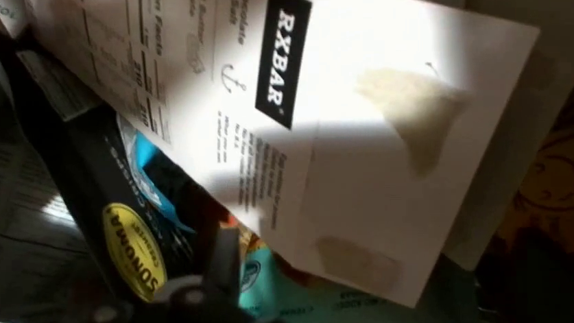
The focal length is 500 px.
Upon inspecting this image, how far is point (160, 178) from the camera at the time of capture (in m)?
0.340

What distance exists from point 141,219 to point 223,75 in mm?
184

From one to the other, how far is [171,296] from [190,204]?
0.812 feet

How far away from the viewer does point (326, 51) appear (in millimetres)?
160

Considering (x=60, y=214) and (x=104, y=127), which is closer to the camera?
(x=104, y=127)

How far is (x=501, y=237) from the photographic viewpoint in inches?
12.01

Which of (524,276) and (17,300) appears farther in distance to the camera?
(17,300)

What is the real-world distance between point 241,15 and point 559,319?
0.443 feet

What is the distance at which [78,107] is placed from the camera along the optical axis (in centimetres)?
31.0

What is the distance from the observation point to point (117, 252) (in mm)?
324

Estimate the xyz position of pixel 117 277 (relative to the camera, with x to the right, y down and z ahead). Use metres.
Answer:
(-0.110, 0.075, 0.321)

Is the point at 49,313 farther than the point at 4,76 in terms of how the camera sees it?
Yes

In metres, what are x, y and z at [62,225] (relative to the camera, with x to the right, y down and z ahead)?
(-0.201, 0.058, 0.447)

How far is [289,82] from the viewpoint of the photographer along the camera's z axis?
17.5 cm

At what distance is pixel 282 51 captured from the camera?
17.1 cm

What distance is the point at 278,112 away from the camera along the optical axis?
184mm

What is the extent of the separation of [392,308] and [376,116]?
18.0cm

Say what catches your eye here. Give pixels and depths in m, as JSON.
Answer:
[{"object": "white box", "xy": [330, 148], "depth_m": 0.176}]
